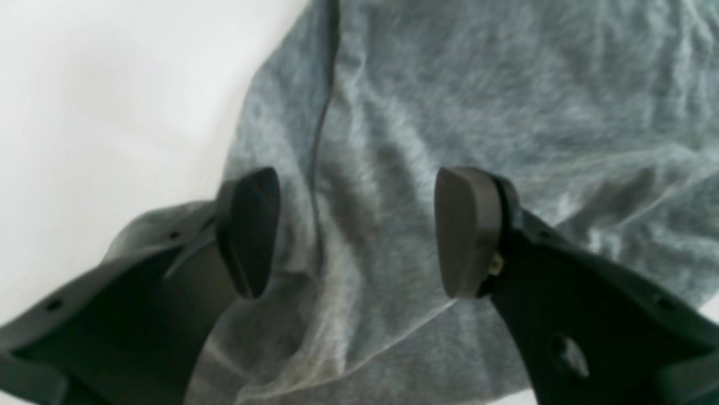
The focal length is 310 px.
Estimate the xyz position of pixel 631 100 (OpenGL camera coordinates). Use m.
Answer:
(0.117, 0.047, -0.133)

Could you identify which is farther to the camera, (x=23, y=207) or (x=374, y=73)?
(x=23, y=207)

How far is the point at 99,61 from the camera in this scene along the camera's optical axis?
15.0 cm

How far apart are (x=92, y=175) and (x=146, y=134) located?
0.131ft

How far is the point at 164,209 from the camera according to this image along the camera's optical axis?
158 mm

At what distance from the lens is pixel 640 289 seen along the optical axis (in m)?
0.054

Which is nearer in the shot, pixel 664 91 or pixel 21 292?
pixel 664 91

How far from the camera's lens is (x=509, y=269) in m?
0.078

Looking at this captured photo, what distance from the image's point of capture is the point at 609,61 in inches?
5.18

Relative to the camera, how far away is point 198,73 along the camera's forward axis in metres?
0.146

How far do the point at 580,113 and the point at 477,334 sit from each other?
0.111 metres

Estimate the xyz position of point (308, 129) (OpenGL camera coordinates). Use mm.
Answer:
(-26, 34, -137)

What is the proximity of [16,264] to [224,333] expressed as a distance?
0.452 ft

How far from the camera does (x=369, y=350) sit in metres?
0.137

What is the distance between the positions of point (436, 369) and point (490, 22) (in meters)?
0.161

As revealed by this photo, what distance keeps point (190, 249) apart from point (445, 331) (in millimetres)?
122

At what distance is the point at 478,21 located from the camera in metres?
0.129

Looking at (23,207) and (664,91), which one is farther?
(23,207)

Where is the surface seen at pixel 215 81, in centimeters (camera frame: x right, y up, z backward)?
(-7.2, 6.0, -14.6)

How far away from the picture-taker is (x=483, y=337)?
0.146m

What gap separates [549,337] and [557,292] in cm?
1.2
